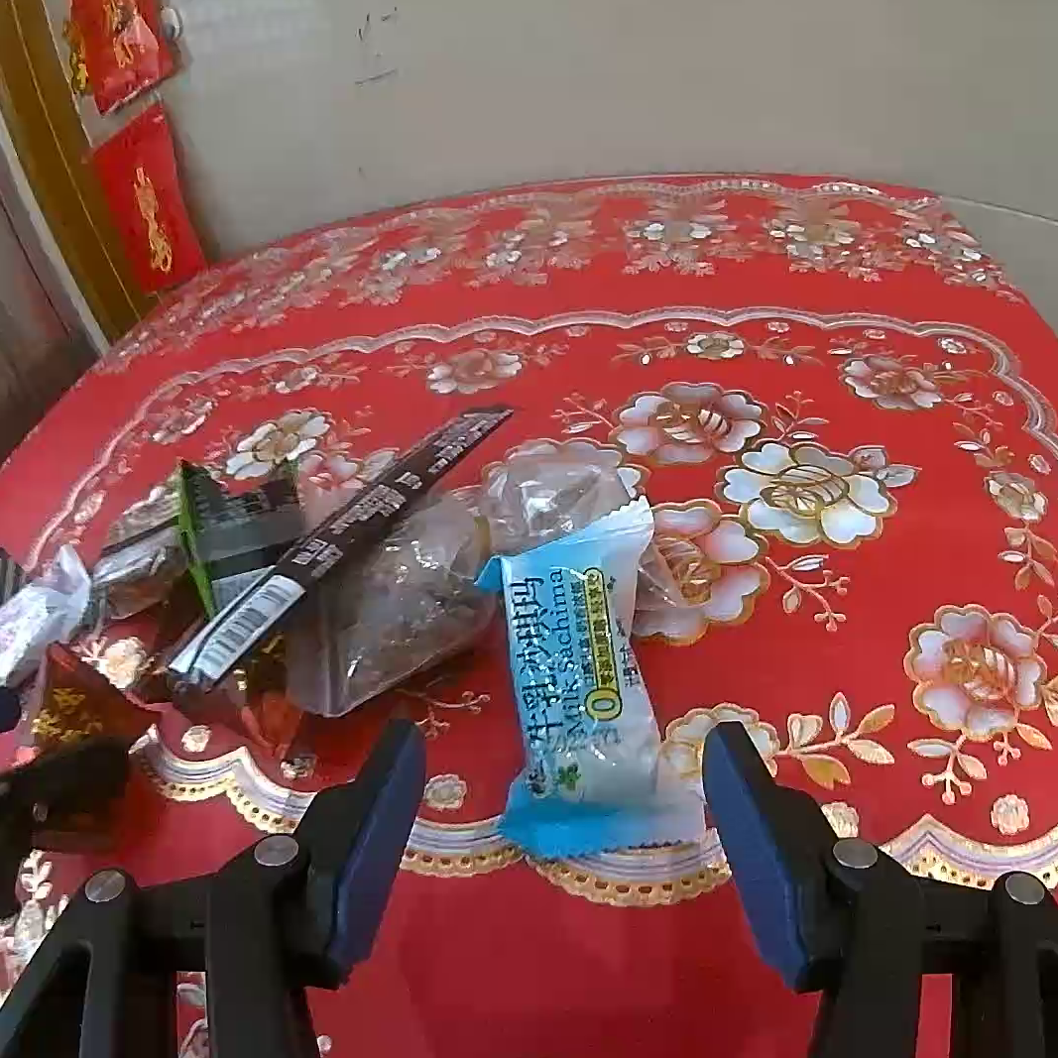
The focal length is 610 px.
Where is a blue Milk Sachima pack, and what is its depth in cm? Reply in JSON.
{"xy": [580, 686], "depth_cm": 14.0}
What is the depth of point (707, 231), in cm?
36.7
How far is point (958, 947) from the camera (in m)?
0.059
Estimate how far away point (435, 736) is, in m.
0.170
